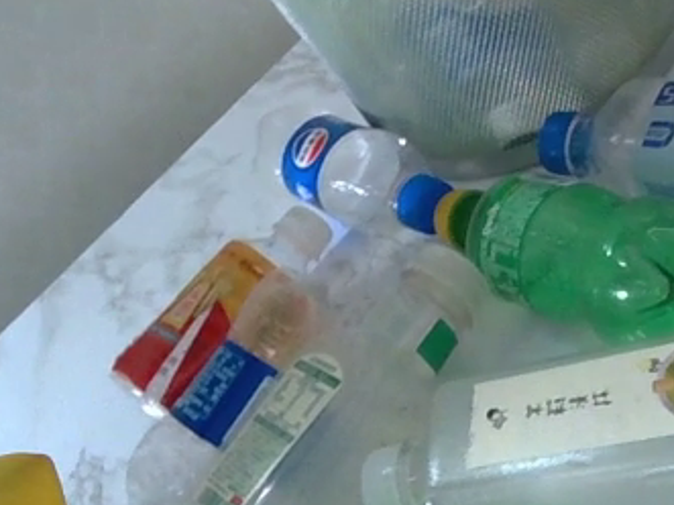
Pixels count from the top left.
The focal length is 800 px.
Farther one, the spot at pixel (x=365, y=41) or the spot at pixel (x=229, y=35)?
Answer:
spot at pixel (x=229, y=35)
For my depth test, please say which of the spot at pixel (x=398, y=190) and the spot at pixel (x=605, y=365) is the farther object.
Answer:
spot at pixel (x=398, y=190)
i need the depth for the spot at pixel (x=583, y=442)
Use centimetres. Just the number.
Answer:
24.9
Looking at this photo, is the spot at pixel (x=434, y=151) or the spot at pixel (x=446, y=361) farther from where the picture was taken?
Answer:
spot at pixel (x=434, y=151)
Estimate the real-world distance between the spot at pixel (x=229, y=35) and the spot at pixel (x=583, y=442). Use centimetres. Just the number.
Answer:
61.4
